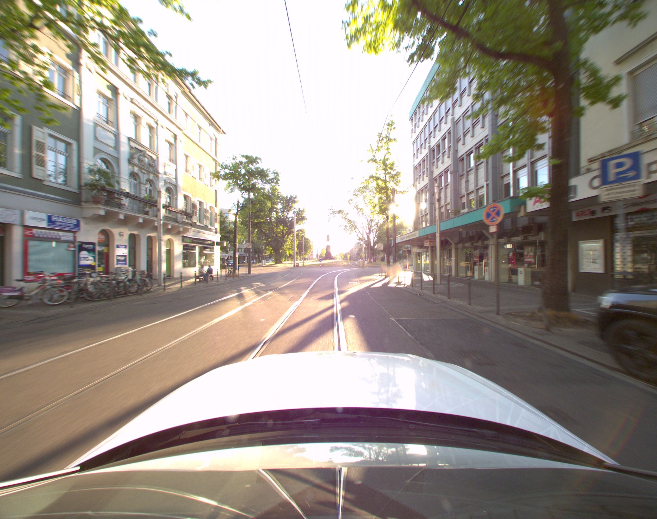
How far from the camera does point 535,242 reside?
19674mm

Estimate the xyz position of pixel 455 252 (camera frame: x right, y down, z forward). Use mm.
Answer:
(9553, -419, 19138)

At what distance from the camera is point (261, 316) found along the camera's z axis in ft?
22.2

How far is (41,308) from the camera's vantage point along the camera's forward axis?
8310 mm

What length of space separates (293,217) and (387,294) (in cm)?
5620

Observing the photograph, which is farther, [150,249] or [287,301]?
[150,249]

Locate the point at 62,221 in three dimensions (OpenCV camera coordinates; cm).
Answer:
(-1350, -181, 1229)

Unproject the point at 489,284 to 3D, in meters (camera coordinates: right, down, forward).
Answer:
(8.38, 1.42, 13.21)

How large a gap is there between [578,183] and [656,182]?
1604mm

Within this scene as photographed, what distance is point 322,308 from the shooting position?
7.76 meters

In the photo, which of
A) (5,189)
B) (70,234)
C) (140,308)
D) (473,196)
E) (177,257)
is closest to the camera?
(140,308)

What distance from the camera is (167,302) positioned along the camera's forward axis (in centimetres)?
922

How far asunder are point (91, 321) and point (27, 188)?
31.8ft

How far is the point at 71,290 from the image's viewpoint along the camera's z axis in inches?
329

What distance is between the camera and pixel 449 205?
21.2 metres

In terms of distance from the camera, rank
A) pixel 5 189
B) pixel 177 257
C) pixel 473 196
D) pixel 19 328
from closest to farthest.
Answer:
pixel 19 328 < pixel 5 189 < pixel 473 196 < pixel 177 257

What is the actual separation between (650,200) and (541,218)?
15.5ft

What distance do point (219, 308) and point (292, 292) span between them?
4.25 meters

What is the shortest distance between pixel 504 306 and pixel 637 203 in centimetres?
509

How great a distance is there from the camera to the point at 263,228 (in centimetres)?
6407

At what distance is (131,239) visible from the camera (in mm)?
17281
